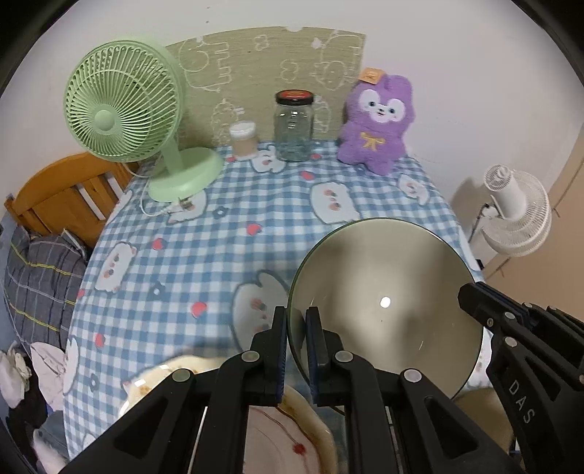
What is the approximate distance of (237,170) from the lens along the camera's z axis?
41.3 centimetres

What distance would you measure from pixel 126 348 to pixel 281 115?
1.454 feet

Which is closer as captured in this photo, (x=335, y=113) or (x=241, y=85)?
(x=241, y=85)

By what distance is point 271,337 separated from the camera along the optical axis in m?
0.093

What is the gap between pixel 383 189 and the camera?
1.264 feet

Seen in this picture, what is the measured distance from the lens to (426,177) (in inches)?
16.60

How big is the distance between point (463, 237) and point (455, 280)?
0.282 metres

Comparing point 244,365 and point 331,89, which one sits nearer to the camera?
point 244,365

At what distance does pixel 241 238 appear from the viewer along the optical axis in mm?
321

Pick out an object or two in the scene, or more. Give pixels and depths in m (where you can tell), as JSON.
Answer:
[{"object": "flowered plate", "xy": [292, 430], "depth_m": 0.141}, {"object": "table", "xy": [204, 233], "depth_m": 0.328}, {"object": "fan", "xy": [124, 109]}]

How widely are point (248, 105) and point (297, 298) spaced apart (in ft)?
1.479

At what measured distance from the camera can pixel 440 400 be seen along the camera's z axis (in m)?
0.050

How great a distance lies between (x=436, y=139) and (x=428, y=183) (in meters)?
0.189

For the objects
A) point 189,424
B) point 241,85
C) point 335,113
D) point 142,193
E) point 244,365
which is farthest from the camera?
point 335,113

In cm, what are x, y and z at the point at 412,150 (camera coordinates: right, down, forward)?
(31.7, -28.1, 49.4)

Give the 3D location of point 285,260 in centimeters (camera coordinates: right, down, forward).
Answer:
(-1.2, 0.7, 30.1)

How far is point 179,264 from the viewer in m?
0.296

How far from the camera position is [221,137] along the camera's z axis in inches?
17.84
